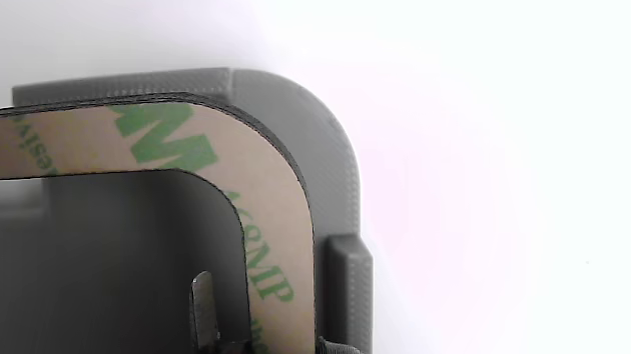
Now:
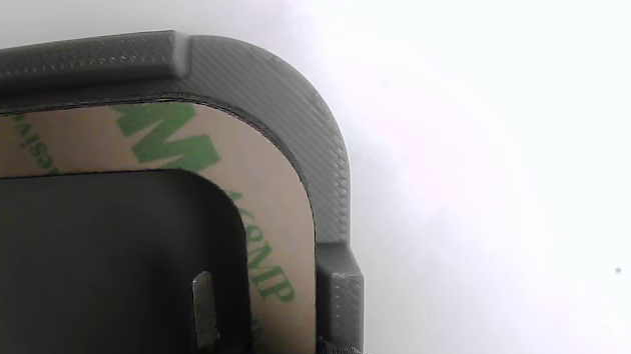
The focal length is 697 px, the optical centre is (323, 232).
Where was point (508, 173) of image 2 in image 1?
[489, 179]
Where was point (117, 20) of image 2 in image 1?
[158, 47]
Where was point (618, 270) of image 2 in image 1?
[586, 262]
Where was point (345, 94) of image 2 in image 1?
[351, 113]
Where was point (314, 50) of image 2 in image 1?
[326, 75]
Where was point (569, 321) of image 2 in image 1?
[543, 306]
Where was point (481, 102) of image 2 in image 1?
[466, 119]
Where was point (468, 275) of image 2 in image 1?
[455, 265]
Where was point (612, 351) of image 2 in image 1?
[583, 333]
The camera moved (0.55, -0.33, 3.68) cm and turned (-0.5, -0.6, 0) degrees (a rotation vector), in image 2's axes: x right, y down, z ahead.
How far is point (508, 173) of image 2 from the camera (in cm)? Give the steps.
Same point in image 1: (489, 179)
Lens distortion: too large to triangulate
Depth ~ 19.7 cm
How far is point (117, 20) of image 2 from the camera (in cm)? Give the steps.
Same point in image 1: (158, 47)
Lens distortion: too large to triangulate
Depth ~ 17.7 cm
